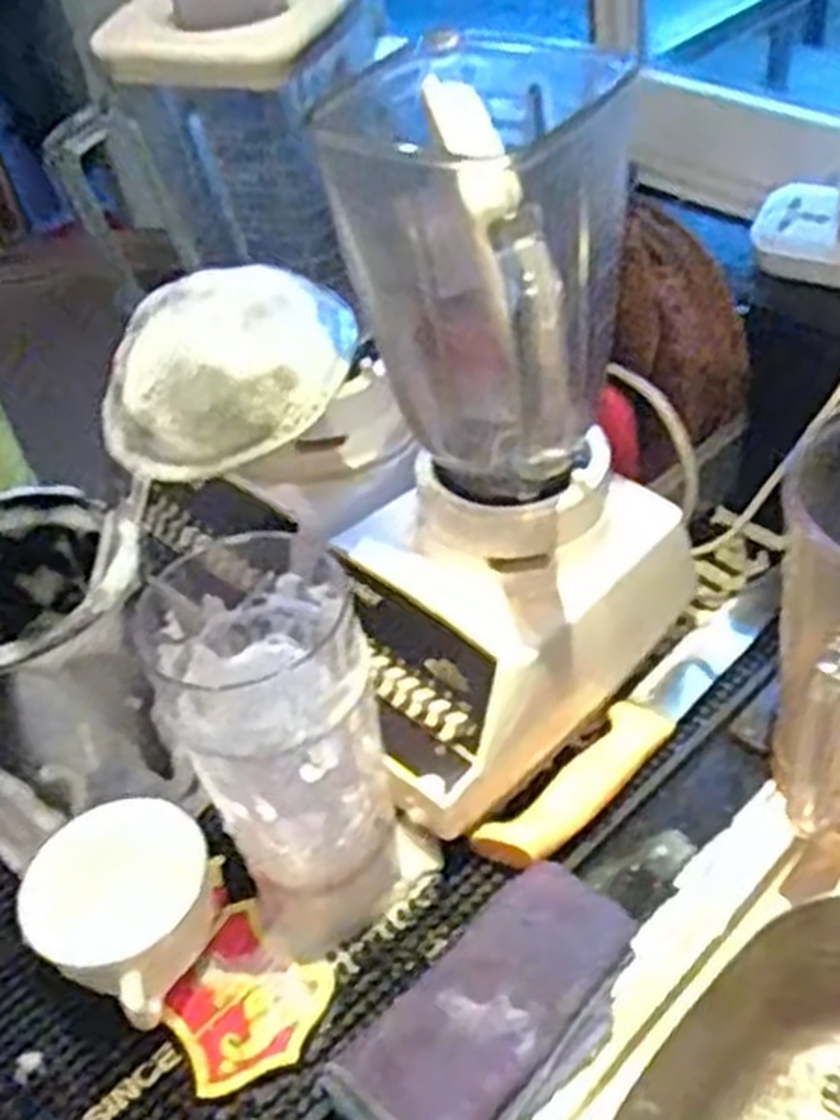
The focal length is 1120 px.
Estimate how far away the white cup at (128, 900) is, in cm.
55.8
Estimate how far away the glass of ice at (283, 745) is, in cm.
53.9
